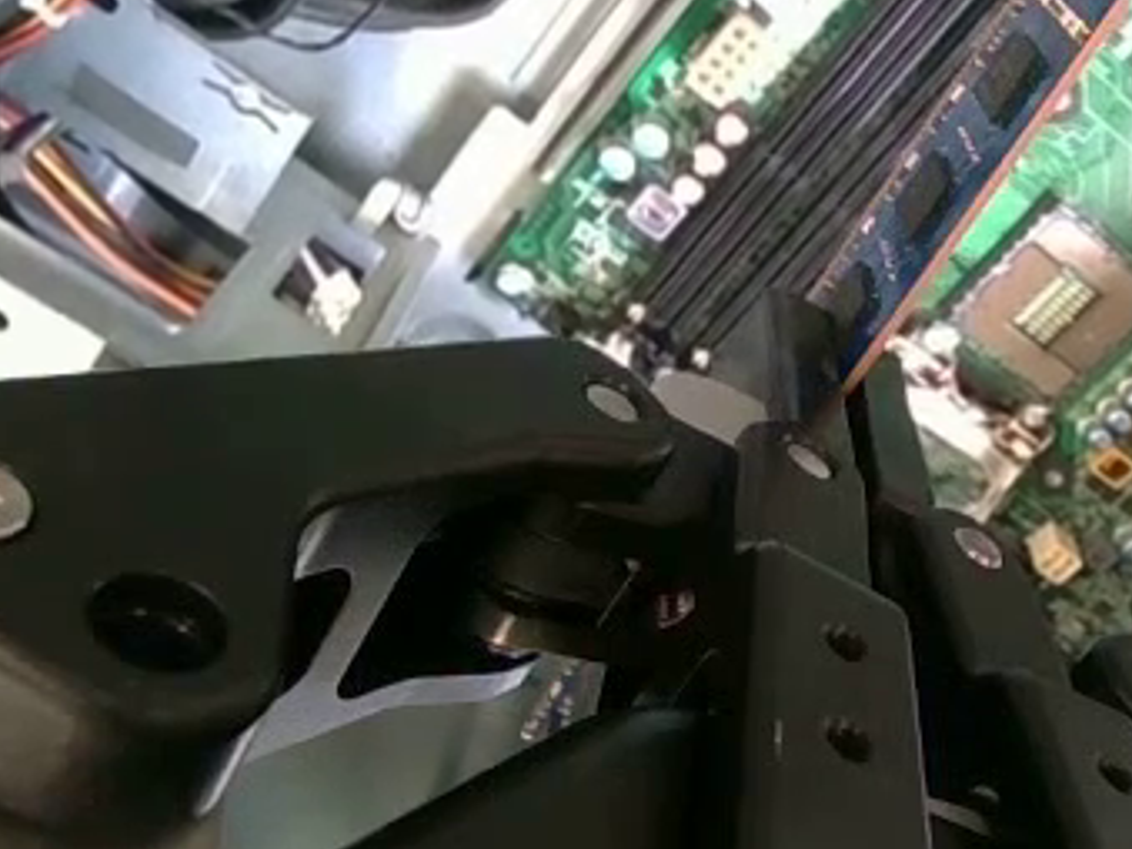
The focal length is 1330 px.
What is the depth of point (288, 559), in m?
0.08
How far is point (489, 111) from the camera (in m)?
0.32
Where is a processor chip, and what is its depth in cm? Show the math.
Pixel: (1063, 302)
Endpoints: (1002, 366), (1110, 252)
Size in pixels = √((1110 − 1002)² + (366 − 252)²) = 157 px
Actual size ≈ 3.9 cm
Distance from the camera = focal length × actual size / size in pixels = 1330 × 3.9 / 157 = 33.0 cm
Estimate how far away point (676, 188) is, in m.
0.31
